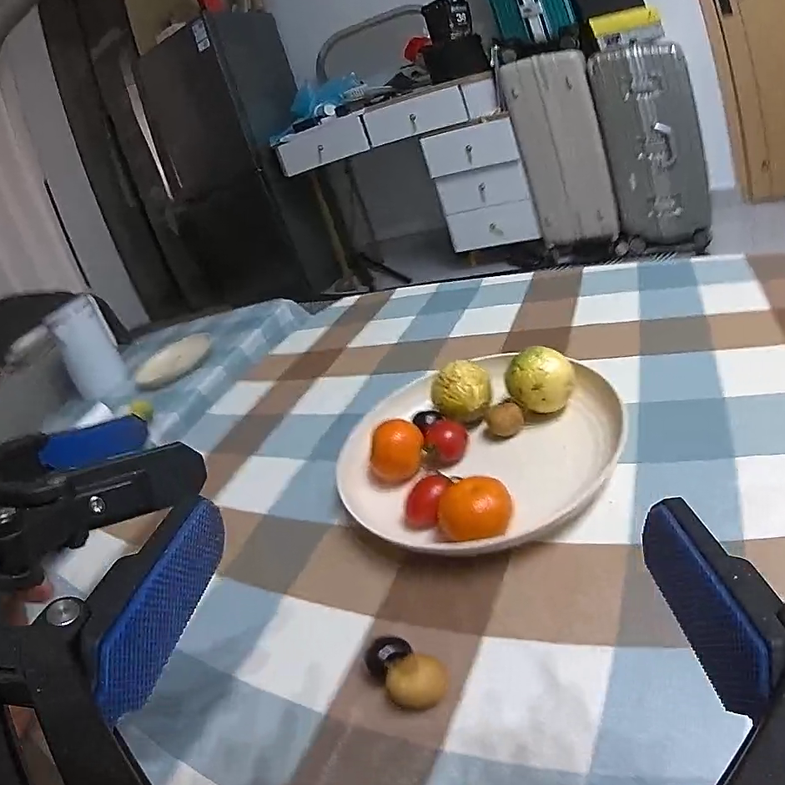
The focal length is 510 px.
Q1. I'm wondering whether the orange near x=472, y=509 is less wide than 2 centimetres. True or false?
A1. False.

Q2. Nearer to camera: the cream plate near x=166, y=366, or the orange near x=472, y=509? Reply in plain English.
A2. Between the cream plate near x=166, y=366 and the orange near x=472, y=509, the lens is nearest to the orange.

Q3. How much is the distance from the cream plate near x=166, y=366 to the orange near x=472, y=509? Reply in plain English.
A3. Measured point to point, the cream plate near x=166, y=366 and the orange near x=472, y=509 are 93.0 centimetres apart.

